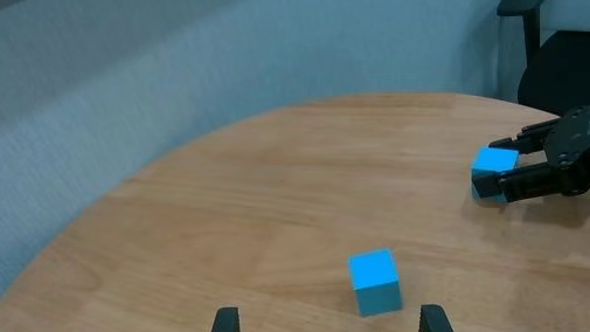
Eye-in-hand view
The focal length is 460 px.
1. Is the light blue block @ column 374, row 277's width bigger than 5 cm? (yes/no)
no
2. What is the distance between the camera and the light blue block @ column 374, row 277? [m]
roughly 0.303 m
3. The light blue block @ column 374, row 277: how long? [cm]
roughly 4.1 cm
